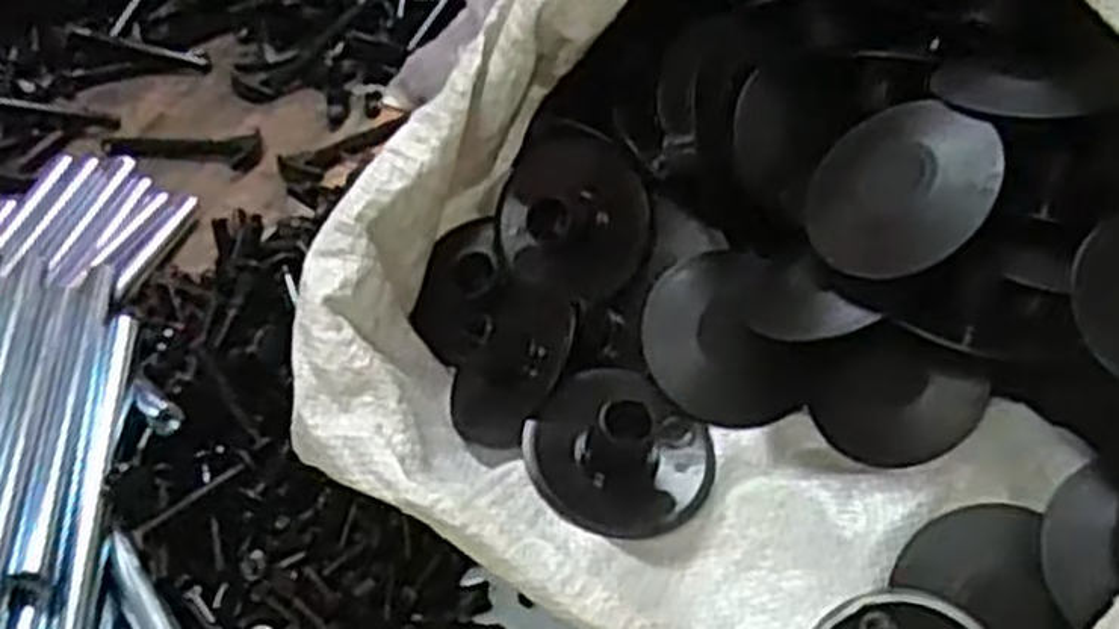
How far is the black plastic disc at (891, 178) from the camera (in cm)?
41.2
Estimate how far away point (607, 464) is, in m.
0.417
